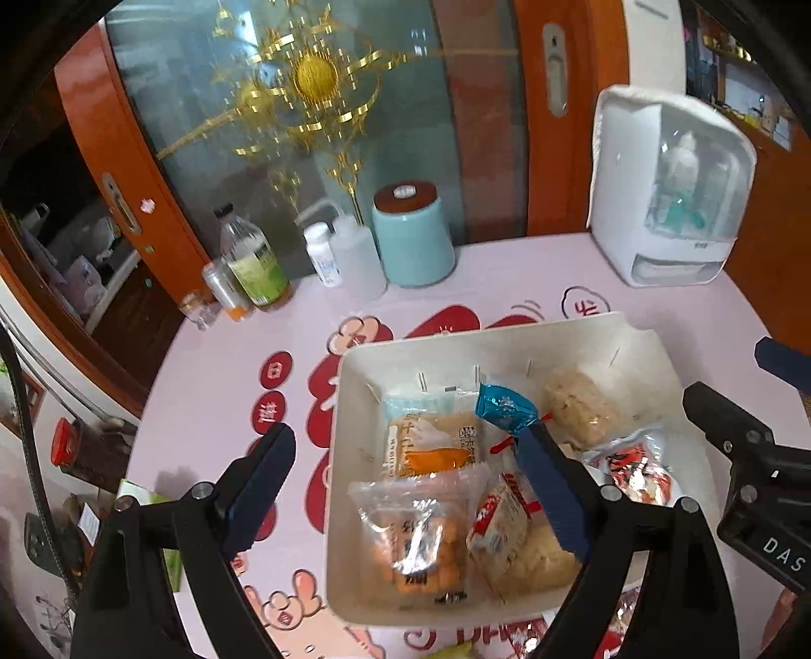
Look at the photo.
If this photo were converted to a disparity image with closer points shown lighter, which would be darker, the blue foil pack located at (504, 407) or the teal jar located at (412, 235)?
the teal jar
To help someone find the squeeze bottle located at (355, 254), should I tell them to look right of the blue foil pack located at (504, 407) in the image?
no
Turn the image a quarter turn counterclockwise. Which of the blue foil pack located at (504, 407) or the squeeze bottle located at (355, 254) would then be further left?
the squeeze bottle
